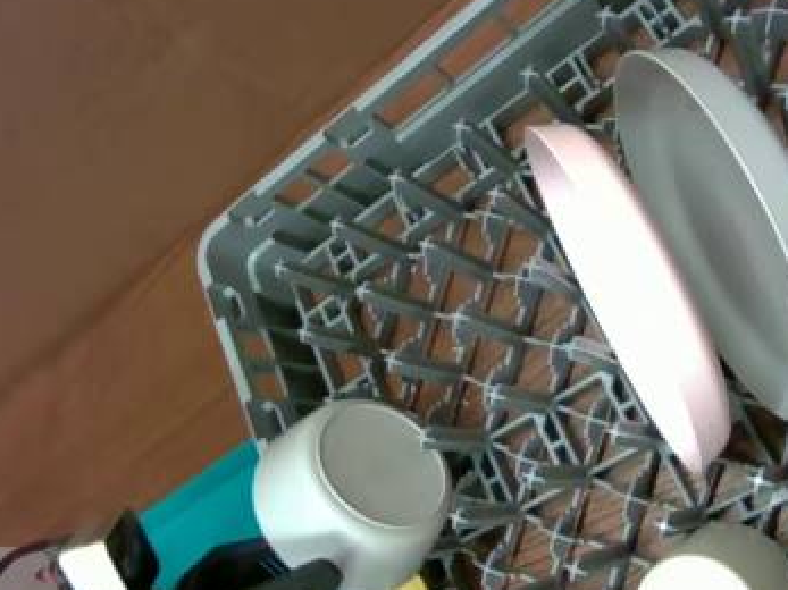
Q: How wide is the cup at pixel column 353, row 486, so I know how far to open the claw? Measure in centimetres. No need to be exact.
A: about 11 centimetres
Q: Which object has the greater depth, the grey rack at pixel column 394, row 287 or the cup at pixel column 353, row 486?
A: the grey rack
